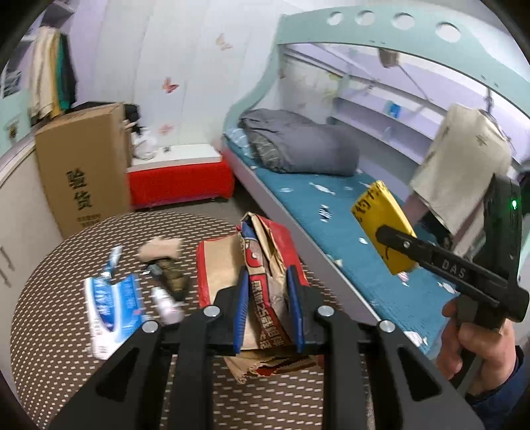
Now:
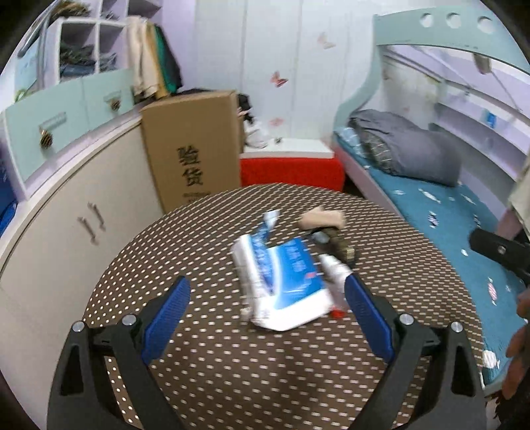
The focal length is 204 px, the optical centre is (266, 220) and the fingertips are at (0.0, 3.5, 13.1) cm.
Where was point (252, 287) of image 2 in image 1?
[91, 327]
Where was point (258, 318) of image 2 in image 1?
[97, 353]
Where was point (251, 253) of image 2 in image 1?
[91, 295]
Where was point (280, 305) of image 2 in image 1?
[119, 339]
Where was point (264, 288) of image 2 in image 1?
[102, 327]
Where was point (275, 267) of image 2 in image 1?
[116, 304]
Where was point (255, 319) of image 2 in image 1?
[94, 354]
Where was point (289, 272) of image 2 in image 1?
[124, 309]
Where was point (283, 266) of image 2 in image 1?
[122, 303]
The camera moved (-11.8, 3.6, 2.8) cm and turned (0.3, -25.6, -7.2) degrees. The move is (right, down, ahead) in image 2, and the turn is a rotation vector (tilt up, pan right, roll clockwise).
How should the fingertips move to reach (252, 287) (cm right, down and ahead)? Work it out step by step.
In image 1: (91, 327)
Lens distortion: too large to triangulate
Estimated depth ≈ 20.0 cm
Right of the camera ≈ -1.4 cm
Down from the camera ≈ 6.9 cm
From the fingertips = (right, down, depth) - fingertips = (-1.4, 6.9, 20.0) - (0.0, 3.5, 13.1) = (-1.4, 3.4, 6.9) cm
Between the fingers? no
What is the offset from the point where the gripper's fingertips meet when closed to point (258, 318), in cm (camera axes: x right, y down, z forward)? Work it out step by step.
In image 1: (97, 353)
Lens distortion: too large to triangulate
Estimated depth ≈ 17.9 cm
Right of the camera ≈ -0.7 cm
Down from the camera ≈ 9.3 cm
From the fingertips = (right, down, depth) - fingertips = (-0.7, 9.3, 17.9) - (0.0, 3.5, 13.1) = (-0.7, 5.8, 4.8) cm
Between the fingers? no
